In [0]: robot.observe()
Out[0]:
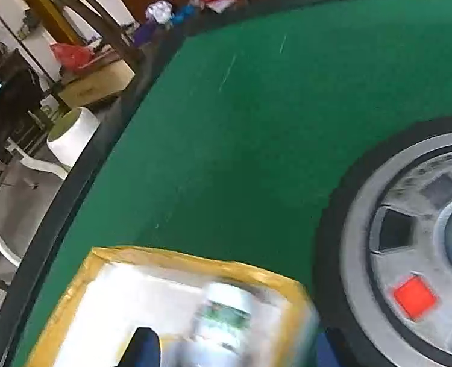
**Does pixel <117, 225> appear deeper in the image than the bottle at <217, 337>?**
yes

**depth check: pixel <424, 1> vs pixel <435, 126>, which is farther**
pixel <424, 1>

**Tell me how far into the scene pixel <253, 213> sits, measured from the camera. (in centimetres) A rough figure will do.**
approx. 29 cm

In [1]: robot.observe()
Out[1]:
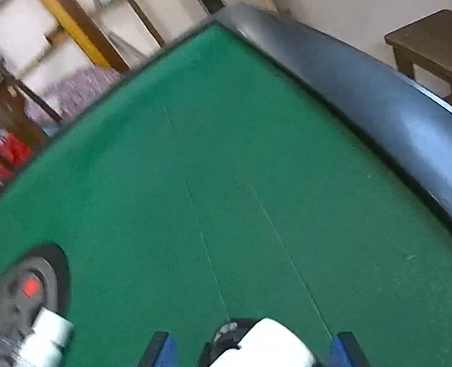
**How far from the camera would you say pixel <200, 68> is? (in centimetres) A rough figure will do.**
approx. 48 cm

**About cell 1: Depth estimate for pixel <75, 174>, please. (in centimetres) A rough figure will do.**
approx. 47 cm

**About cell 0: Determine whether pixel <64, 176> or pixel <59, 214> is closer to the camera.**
pixel <59, 214>

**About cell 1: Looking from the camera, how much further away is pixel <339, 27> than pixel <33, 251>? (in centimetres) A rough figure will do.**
approx. 108 cm

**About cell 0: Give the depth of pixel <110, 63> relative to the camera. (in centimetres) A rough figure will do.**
approx. 218 cm

